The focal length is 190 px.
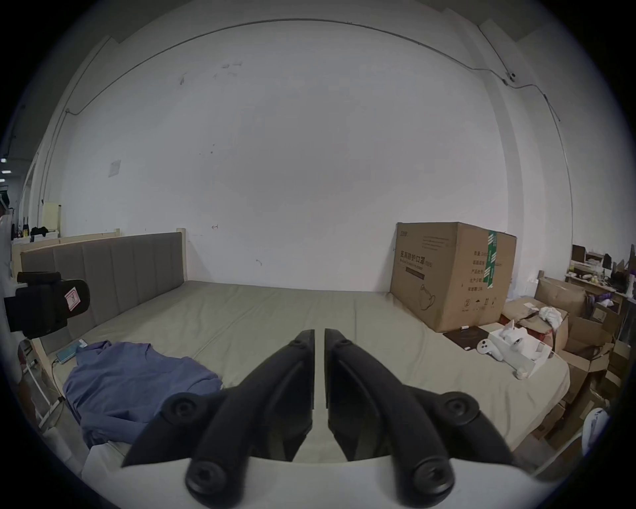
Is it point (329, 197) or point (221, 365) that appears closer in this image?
point (221, 365)

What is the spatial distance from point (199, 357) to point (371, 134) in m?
1.523

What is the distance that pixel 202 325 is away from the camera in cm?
63.3

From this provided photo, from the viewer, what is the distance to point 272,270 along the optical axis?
3.999 ft

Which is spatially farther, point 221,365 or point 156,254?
point 156,254

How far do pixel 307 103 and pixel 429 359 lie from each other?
1601mm

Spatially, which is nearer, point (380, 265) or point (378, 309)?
point (378, 309)

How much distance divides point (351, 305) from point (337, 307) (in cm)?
9.6

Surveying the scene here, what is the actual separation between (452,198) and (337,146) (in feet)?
3.226

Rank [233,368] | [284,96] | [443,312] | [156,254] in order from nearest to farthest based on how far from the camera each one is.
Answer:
1. [233,368]
2. [443,312]
3. [156,254]
4. [284,96]

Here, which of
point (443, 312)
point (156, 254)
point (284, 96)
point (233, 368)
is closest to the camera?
point (233, 368)

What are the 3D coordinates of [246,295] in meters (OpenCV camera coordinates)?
(-0.416, 0.236, 1.027)

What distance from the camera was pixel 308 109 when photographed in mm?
1065

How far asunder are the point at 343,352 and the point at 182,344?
0.676 meters

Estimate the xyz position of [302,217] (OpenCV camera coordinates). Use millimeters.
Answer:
(-97, -240, 1182)

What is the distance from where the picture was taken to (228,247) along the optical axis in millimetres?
1181

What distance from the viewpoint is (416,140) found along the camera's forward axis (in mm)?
1118

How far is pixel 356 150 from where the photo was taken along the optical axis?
1127 millimetres

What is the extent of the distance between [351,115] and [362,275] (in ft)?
3.735

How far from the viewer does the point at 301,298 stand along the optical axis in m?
1.049

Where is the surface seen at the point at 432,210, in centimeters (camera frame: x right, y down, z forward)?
(85.3, -33.1, 121.0)

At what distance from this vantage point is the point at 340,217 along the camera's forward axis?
119.5 centimetres

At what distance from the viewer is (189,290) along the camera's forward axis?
971 mm
